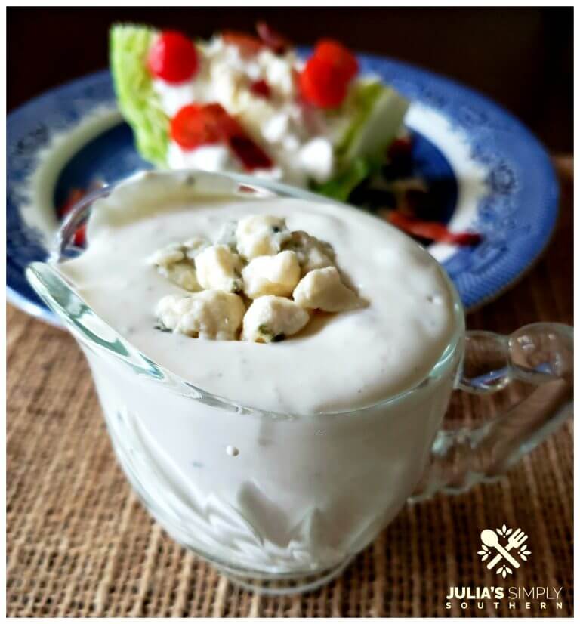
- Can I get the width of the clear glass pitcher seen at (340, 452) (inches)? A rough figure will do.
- 4 in
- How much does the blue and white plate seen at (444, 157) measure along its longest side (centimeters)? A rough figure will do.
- 23 cm
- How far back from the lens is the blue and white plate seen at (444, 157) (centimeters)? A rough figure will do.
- 48 cm
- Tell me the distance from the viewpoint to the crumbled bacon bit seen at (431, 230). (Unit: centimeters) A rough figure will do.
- 43 cm
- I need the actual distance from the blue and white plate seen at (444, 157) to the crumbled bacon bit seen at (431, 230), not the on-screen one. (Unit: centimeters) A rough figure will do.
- 6 cm
